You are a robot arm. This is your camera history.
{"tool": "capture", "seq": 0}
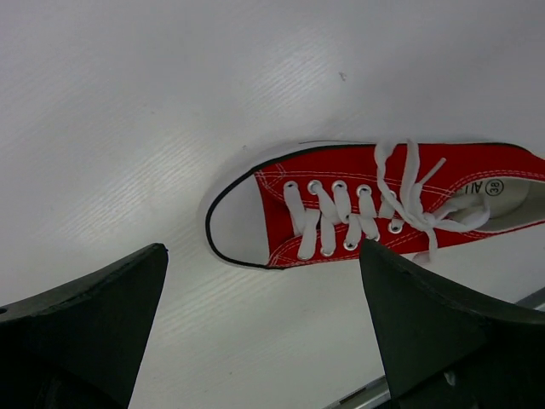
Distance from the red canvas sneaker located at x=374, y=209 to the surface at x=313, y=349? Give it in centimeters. 15.1
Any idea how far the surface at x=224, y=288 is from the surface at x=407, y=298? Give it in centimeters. 20.9
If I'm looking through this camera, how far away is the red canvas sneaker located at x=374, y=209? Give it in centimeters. 21.8
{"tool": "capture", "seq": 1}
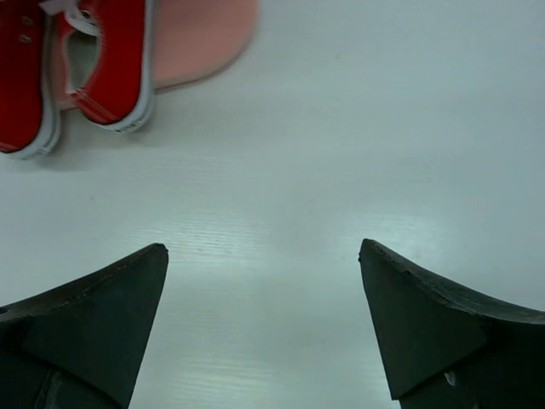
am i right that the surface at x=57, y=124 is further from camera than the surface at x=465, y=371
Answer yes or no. yes
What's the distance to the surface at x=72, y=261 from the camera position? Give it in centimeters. 34.4
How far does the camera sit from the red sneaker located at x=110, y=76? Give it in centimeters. 28.5
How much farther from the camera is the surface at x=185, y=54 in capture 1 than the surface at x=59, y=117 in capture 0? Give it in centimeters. 9.4
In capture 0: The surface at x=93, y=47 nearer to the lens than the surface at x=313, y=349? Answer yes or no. yes
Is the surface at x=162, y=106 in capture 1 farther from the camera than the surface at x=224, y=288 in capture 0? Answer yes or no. yes
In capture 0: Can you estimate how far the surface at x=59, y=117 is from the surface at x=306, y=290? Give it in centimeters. 24.0
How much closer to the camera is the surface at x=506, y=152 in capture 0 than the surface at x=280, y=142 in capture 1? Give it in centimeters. 12.9
